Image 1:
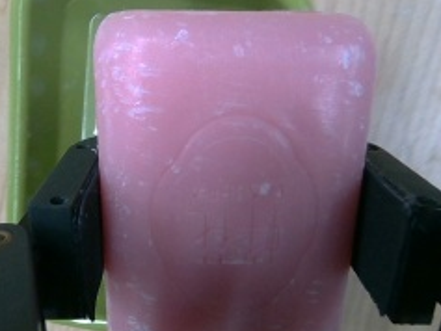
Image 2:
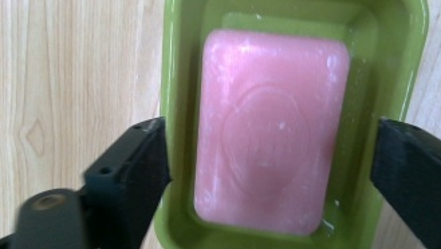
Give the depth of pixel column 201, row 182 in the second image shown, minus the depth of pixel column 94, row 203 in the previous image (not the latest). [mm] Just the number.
45
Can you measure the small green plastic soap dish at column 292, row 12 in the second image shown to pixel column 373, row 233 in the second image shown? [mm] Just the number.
98
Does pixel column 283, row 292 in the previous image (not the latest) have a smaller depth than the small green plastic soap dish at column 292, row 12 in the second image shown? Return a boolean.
true
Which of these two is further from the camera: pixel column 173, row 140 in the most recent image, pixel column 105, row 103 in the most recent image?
pixel column 105, row 103 in the most recent image
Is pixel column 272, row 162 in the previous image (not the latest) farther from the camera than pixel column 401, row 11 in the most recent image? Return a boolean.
false
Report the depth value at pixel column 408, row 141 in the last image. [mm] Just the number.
74
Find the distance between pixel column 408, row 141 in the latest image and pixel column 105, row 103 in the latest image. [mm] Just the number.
138
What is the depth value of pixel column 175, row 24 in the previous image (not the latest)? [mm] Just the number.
66
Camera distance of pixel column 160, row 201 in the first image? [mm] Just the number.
73
